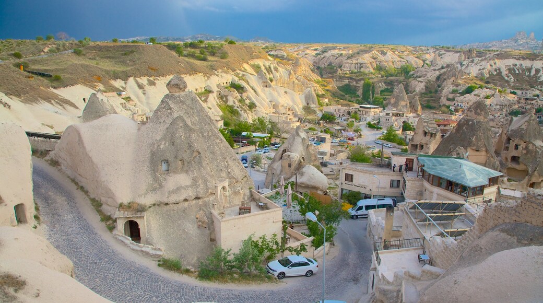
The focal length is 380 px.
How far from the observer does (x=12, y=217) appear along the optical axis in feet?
52.4

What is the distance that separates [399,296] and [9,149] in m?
16.8

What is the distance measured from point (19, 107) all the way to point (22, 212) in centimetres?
2236

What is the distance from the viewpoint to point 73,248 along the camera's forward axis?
16125 mm

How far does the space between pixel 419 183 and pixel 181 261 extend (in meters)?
15.7

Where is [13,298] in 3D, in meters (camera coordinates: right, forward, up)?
(-6.17, 9.14, -3.51)

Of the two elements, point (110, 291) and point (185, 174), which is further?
point (185, 174)

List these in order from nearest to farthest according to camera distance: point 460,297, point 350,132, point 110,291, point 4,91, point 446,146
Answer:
1. point 460,297
2. point 110,291
3. point 446,146
4. point 4,91
5. point 350,132

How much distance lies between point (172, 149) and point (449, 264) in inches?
540

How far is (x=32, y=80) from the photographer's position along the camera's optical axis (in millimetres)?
45812

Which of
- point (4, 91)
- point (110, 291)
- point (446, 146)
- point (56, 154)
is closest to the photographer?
point (110, 291)

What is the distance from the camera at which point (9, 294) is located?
30.0 ft

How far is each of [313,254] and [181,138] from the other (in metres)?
9.24

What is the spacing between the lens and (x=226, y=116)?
67000mm

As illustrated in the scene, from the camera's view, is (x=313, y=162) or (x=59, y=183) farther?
(x=313, y=162)

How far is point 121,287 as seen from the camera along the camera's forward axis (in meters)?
14.2

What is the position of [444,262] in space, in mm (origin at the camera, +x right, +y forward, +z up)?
(6020, 13344, -3870)

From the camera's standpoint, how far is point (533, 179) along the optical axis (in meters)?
30.8

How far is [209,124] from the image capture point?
73.4 ft

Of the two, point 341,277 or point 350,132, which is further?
point 350,132

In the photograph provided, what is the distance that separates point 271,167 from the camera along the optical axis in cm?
3141

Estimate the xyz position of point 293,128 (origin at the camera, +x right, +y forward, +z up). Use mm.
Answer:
(3870, 68312, 4056)

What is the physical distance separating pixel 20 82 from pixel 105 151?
3011cm
